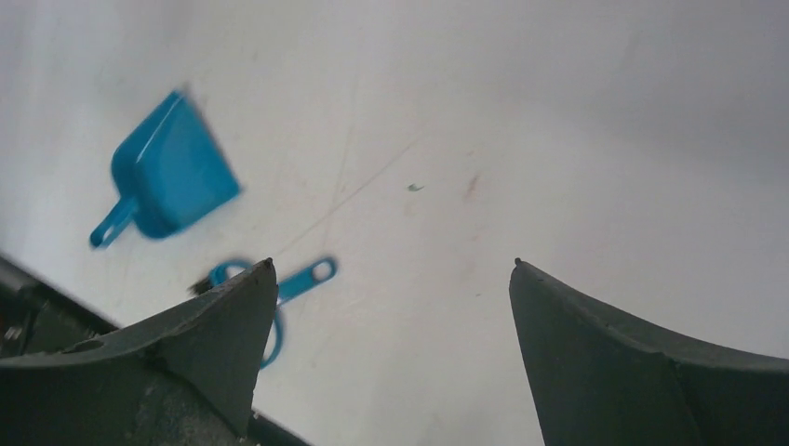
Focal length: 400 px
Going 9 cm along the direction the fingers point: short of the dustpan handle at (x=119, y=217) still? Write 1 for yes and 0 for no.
1
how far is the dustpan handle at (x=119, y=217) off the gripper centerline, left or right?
Left by 29.8 cm.
